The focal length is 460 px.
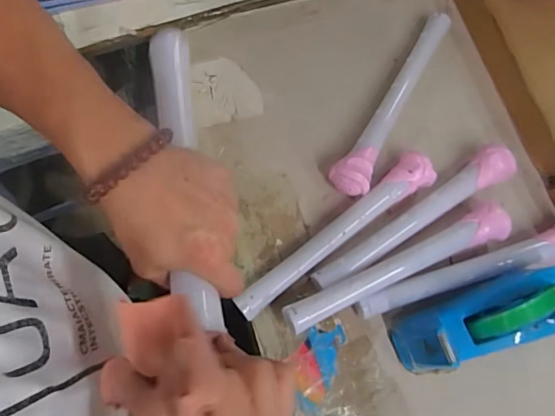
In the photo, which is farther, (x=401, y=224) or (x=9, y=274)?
(x=401, y=224)

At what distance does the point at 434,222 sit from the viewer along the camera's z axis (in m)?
0.619

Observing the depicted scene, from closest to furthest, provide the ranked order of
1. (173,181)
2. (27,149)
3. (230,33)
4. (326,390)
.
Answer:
(173,181) → (326,390) → (230,33) → (27,149)

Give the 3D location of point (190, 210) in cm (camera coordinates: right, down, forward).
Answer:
(-5.3, 0.2, 27.6)

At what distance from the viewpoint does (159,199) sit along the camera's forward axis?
0.275 metres

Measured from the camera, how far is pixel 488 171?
2.063 feet

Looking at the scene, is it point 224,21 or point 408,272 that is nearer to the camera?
point 408,272

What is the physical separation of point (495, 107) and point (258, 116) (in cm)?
35.8

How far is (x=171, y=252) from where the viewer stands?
279 millimetres

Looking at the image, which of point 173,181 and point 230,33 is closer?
point 173,181

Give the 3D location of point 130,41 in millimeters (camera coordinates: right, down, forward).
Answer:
(-214, -242, 664)

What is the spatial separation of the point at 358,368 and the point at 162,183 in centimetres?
40.3

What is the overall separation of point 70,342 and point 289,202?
0.361 meters

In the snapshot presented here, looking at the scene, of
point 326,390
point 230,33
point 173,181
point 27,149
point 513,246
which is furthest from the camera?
point 27,149

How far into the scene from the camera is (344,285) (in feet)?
1.811

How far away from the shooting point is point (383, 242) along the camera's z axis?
58.9 centimetres

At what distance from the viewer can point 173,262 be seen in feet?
0.921

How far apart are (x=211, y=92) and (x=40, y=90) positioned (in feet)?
1.305

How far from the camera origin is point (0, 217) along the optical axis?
28.6 cm

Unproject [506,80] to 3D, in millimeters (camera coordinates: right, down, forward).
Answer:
(337, -188, 711)

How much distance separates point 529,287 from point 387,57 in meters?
0.371

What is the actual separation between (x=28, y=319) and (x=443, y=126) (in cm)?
65.7

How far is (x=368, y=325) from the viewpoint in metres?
0.594
